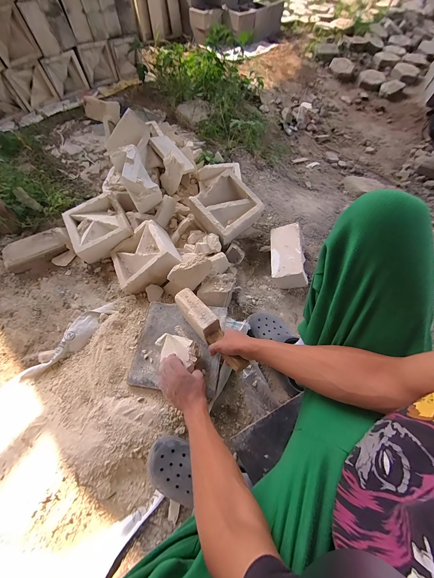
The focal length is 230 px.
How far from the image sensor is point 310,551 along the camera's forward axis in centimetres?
24.8

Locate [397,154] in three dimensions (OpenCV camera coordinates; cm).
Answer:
(122.8, -91.8, 158.5)

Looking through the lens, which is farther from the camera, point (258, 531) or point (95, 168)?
point (95, 168)

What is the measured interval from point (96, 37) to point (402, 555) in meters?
2.13

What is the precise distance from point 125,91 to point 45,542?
78.01 inches

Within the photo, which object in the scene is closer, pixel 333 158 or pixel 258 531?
pixel 258 531

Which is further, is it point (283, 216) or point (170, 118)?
point (170, 118)

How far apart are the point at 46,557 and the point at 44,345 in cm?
50.0

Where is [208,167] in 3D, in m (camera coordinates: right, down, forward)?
(-0.036, -0.508, 0.978)

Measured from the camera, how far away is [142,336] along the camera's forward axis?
67.9cm

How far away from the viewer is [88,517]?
0.52 m

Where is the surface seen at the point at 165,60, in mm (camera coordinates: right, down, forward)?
(-284, -1260, 1286)

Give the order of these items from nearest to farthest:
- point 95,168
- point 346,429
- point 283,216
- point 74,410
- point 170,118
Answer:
point 346,429, point 74,410, point 283,216, point 95,168, point 170,118

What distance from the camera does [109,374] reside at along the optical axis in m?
0.63

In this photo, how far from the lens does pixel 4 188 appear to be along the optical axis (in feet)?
2.97

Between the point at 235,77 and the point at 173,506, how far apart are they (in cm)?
205.0

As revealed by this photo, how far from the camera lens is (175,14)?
1.85m

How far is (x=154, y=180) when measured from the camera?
976 mm

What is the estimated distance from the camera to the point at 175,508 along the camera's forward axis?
53.1 centimetres

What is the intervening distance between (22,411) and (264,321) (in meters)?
0.73

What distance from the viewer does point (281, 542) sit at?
0.882ft

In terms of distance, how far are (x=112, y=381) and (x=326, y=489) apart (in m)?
0.54

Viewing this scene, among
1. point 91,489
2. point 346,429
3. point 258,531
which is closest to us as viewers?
point 258,531
